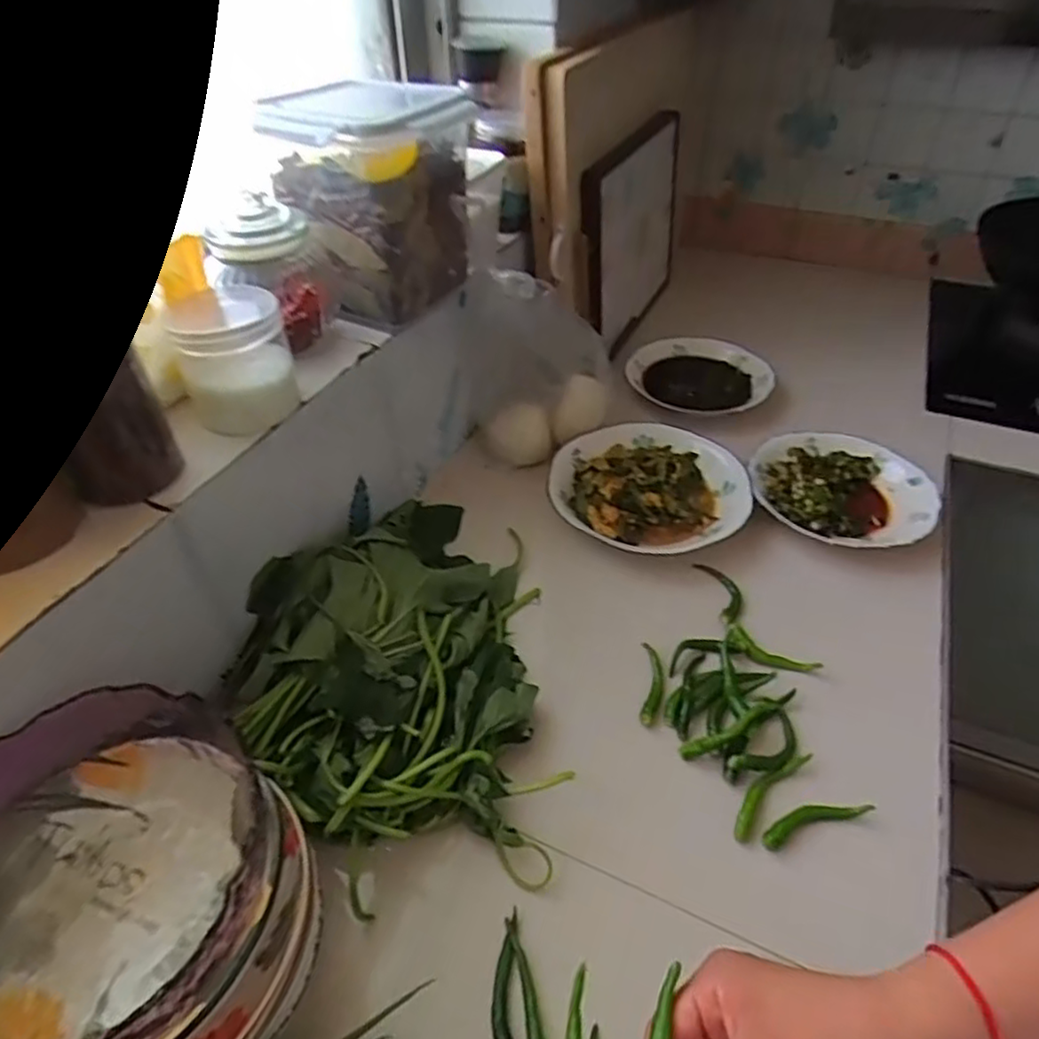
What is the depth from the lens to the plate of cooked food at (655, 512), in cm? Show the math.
Edge pixels: (547, 489), (751, 489)
True size across the view ~ 22.9 cm
Apparent size = 751 - 547 = 204 px
Focal length ~ 680 px
Depth = focal length * true size / apparent size = 680 * 22.9 / 204 = 76.3 cm
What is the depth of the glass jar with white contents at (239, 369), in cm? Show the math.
Edge pixels: (212, 288), (262, 435)
True size across the view ~ 12.4 cm
Apparent size = sqrt((262 - 212)**2 + (435 - 288)**2) = 155 px
Depth = focal length * true size / apparent size = 680 * 12.4 / 155 = 54.4 cm
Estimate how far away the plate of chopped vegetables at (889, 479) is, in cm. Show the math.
Edge pixels: (748, 471), (941, 510)
True size across the view ~ 21.8 cm
Apparent size = sqrt((941 - 748)**2 + (510 - 471)**2) = 197 px
Depth = focal length * true size / apparent size = 680 * 21.8 / 197 = 75.2 cm
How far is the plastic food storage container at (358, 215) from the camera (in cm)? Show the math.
Edge pixels: (373, 79), (375, 324)
True size across the view ~ 23.1 cm
Apparent size = sqrt((375 - 373)**2 + (324 - 79)**2) = 245 px
Depth = focal length * true size / apparent size = 680 * 23.1 / 245 = 64.1 cm
